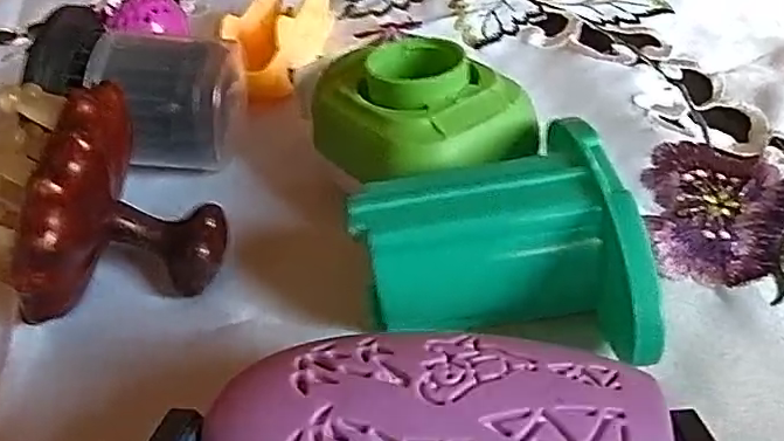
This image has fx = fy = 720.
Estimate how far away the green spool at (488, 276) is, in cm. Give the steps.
Actual size: about 6.1 cm
Edges: (370, 311), (645, 230)
Size in the image = sqrt((645 - 370)^2 + (311 - 230)^2) = 287 px
Depth = focal length * actual size / size in the image = 720 * 6.1 / 287 = 15.3 cm
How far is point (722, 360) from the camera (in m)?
0.153
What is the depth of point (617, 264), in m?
0.139
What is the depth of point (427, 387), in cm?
10.4
